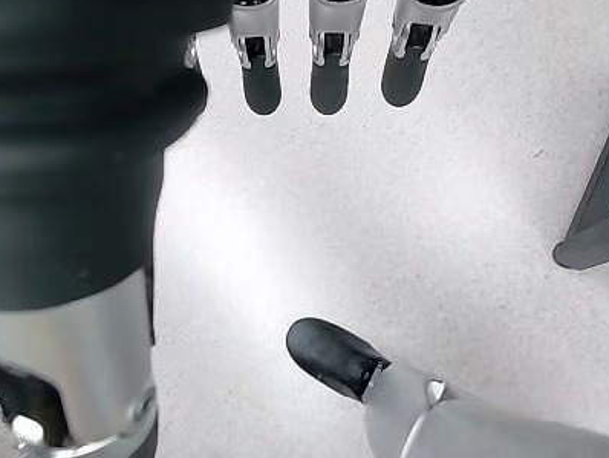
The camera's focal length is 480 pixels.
### How distant is point (214, 357) from point (178, 98)? (in centimetres) Just the number.
57.9

### What's the distance from my viewpoint to point (285, 232)? (in centimetres) Just the number.
65.0

### Does the gap between the lens and point (178, 98) exceed 10 centimeters? Yes or no?
no

### Please determine how far apart point (149, 88) and point (285, 232) are. (in centimetres) Just the number.
59.2

### Could you estimate how far point (507, 106) is from the camera? (in centimetres) Just the number.
68.2

### the camera and point (222, 196) more than 100 centimeters apart? Yes or no?
no

### Is point (214, 357) nearer than 40 centimeters to the camera or not? Yes or no?
no

